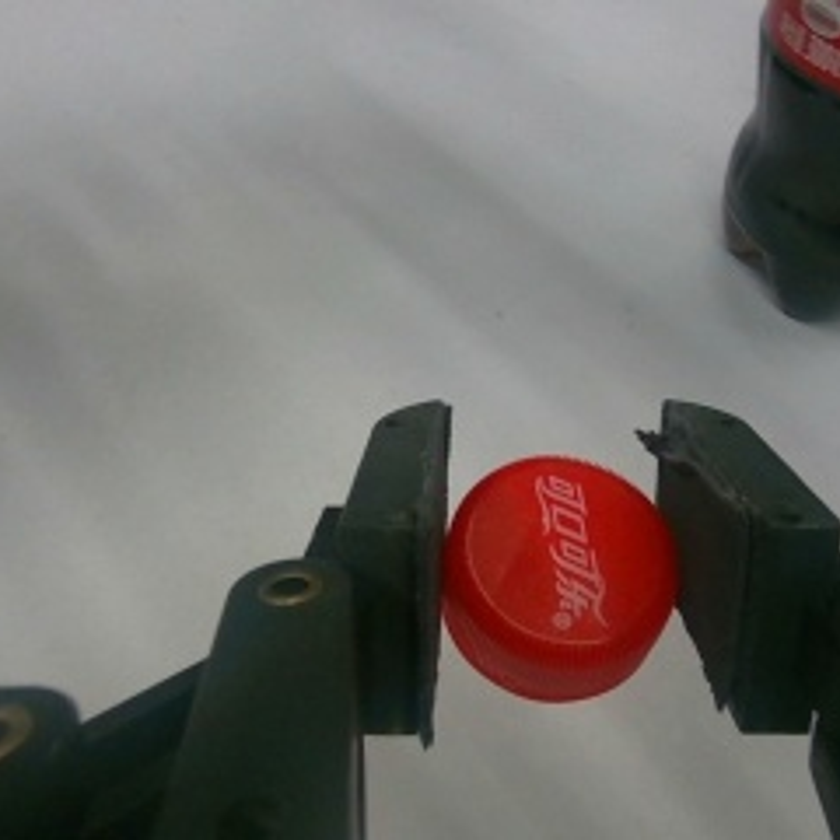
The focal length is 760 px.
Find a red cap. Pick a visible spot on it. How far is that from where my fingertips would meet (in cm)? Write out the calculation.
Where the fingertips would meet: pixel (545, 463), depth ≈ 11.2 cm
Red cap: pixel (558, 579), depth ≈ 8.4 cm
Forward = object depth − fingertip depth = 8.4 − 11.2 = -2.8 cm
Right of the fingertips ≈ -0.1 cm
Down from the fingertips ≈ 1.1 cm
Distance = √(forward² + right² + down²) = √((-2.8)² + (-0.1)² + 1.1²) = 3.0 cm
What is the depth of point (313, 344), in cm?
21.0
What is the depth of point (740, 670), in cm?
7.7
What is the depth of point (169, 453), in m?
0.196
